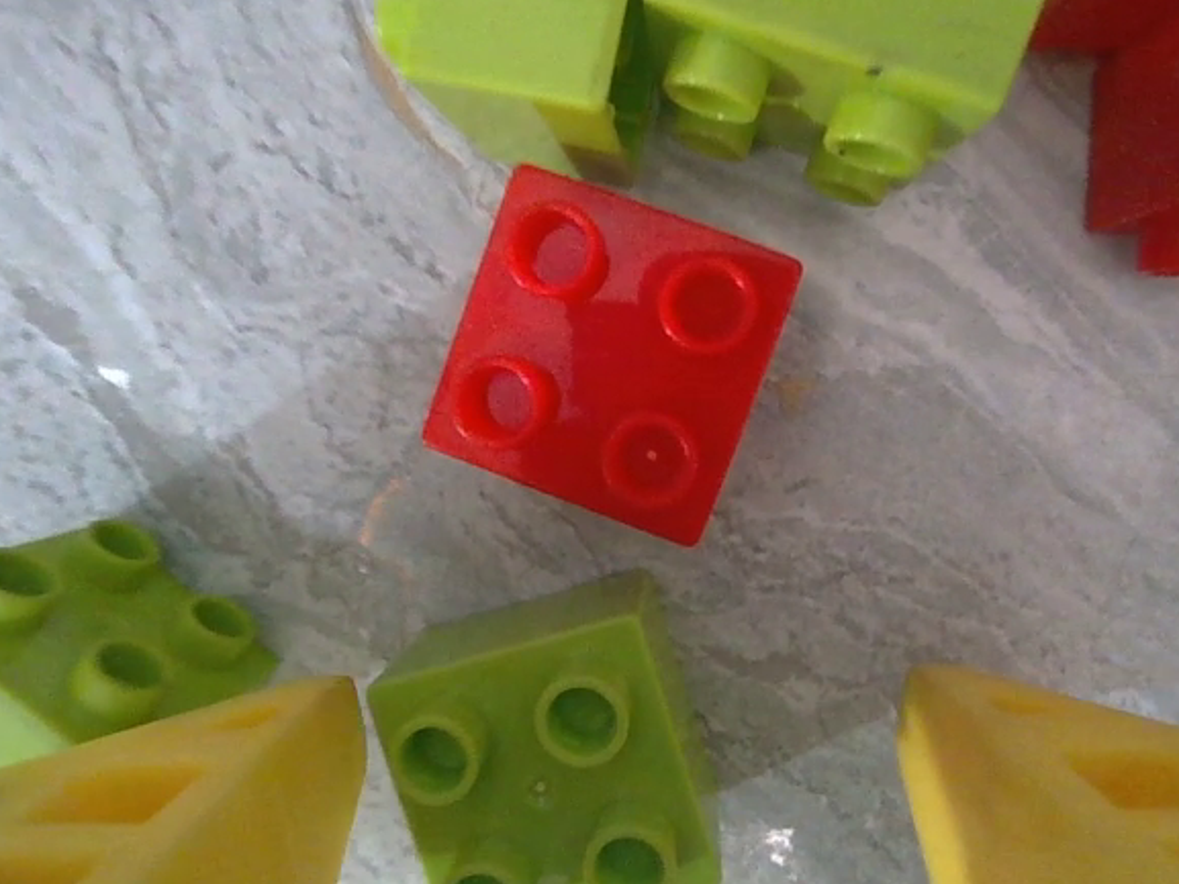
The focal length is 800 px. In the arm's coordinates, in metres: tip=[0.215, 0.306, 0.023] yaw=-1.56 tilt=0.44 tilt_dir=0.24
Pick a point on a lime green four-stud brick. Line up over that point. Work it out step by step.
Lime green four-stud brick: at (540, 744)
Spot straight below the gripper: (631, 709)
Gap right in the picture ≈ -0.008 m
Gap up in the picture ≈ 0.000 m
Picture right, in the arm's axes = (cos(yaw), sin(yaw)) = (cos(-1.56), sin(-1.56)) = (0.011, -1.000)
Picture up, in the arm's axes = (-sin(yaw), cos(yaw)) = (1.000, 0.011)
Move = gap right × picture right + gap up × picture up = -0.008 × (0.011, -1.000) + 0.000 × (1.000, 0.011) = (0.000, 0.008) m
Goal = tip + move = (0.215, 0.306) + (0.000, 0.008) = (0.215, 0.314) m
Distance to move = √(0.000² + 0.008²) = 0.008 m
Lined up to begin with (within 0.02 m)? 0.008 < 0.02, so yes
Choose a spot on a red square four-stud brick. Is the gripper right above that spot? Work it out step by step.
Red square four-stud brick: at (616, 350)
Spot straight below the gripper: (631, 709)
Gap right in the picture ≈ 0.001 m
Gap up in the picture ≈ 0.041 m
Picture right, in the arm's axes = (cos(yaw), sin(yaw)) = (cos(-1.56), sin(-1.56)) = (0.011, -1.000)
Picture up, in the arm's axes = (-sin(yaw), cos(yaw)) = (1.000, 0.011)
Move = gap right × picture right + gap up × picture up = 0.001 × (0.011, -1.000) + 0.041 × (1.000, 0.011) = (0.041, -0.001) m
Goal = tip + move = (0.215, 0.306) + (0.041, -0.001) = (0.256, 0.305) m
Distance to move = √(0.041² + (-0.001)²) = 0.041 m
Lined up (within 0.02 m)? 0.041 ≥ 0.02, so no
